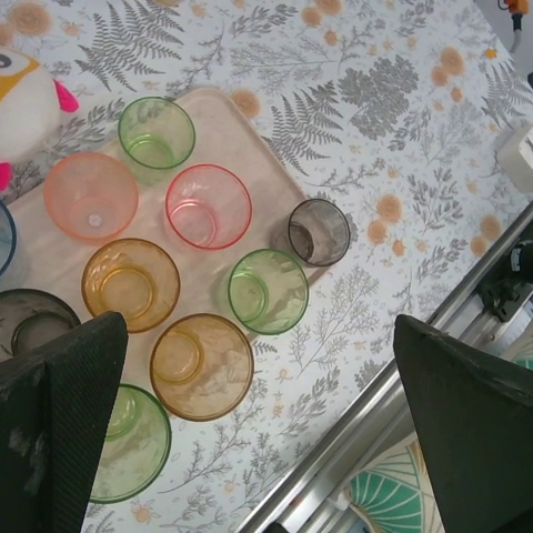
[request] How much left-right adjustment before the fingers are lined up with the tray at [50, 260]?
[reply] Close to 212 mm to the left.
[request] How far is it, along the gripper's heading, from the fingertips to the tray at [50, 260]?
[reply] Around 205 mm to go.
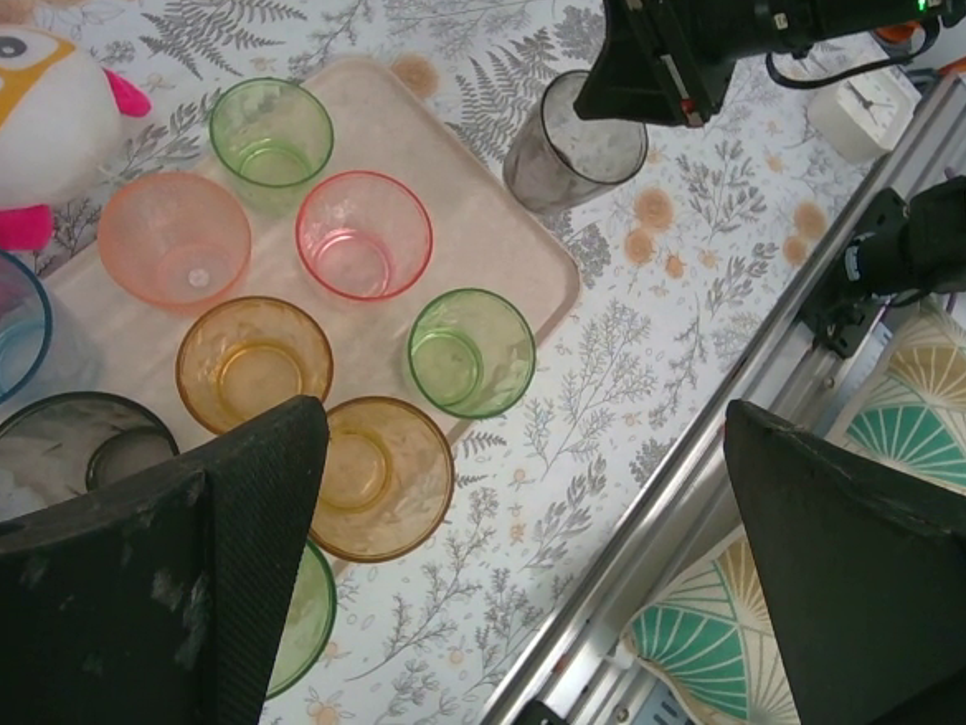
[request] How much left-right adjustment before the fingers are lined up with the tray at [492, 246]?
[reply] Close to 25 mm to the left.
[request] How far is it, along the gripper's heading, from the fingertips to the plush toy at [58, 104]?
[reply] Around 251 mm to go.
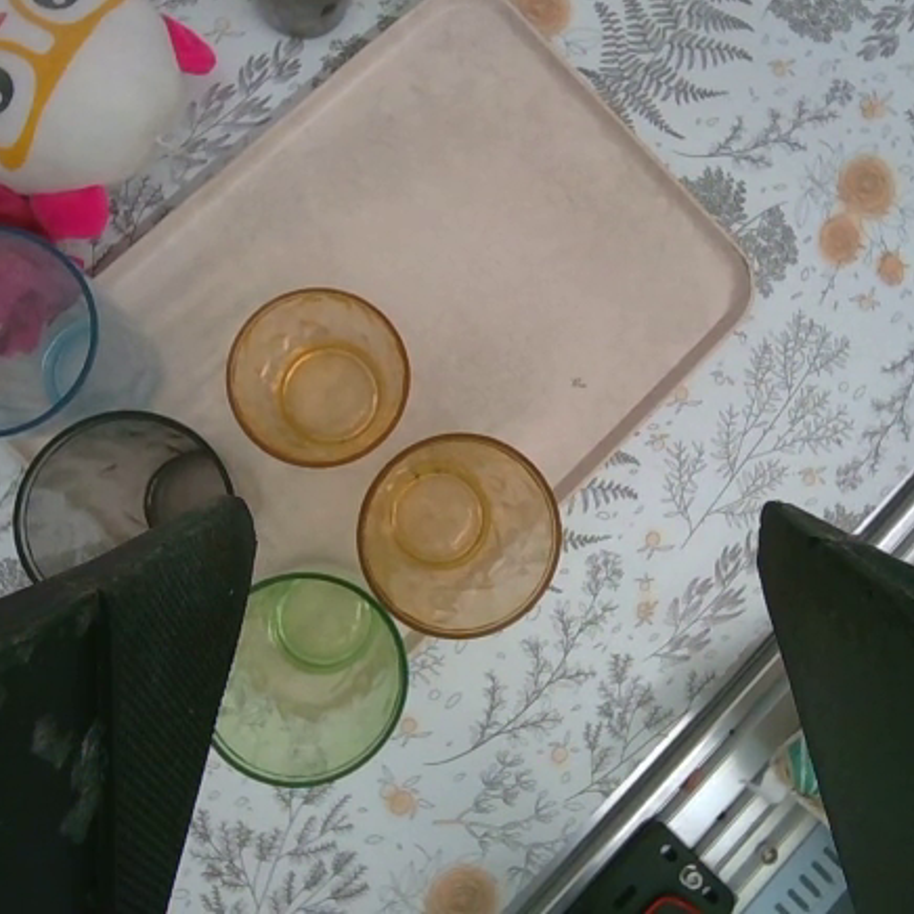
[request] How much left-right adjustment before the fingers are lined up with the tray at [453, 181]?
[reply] Close to 30 mm to the left.
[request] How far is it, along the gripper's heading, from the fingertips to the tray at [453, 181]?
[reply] Around 336 mm to go.
